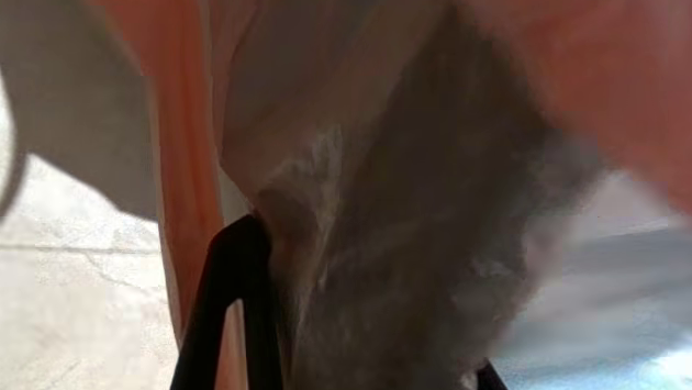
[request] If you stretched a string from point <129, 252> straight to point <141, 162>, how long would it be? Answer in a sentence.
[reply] My estimate is 0.052 metres.
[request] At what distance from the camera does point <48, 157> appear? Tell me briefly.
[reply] About 0.329 metres from the camera.
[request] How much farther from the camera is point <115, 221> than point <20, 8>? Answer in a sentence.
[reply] It's 0.061 metres deeper.
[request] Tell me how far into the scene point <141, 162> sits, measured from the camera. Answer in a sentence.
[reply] It's about 0.351 metres away.
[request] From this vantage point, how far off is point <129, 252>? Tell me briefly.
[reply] Estimated at 0.369 metres.
